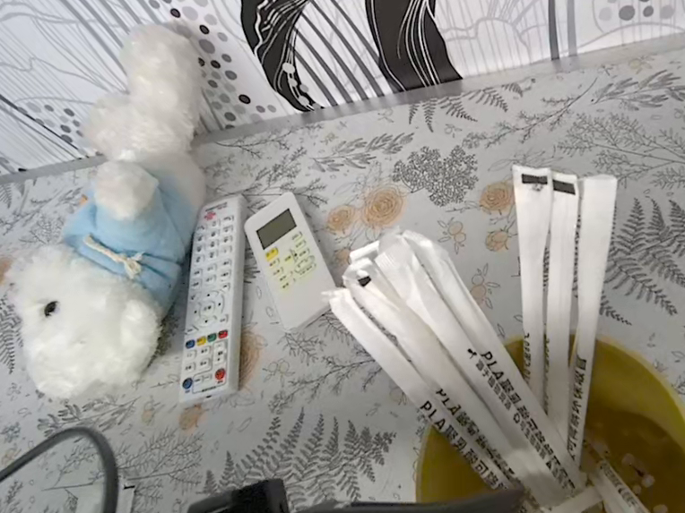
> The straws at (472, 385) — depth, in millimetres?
That's 254 millimetres.
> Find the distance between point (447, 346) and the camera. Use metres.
I'd estimate 0.248 metres.
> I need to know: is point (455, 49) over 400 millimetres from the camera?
Yes.
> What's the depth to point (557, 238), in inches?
The depth is 8.7 inches.
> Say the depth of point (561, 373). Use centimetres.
25.0 centimetres or so.
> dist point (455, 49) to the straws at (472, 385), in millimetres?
I'd say 396 millimetres.
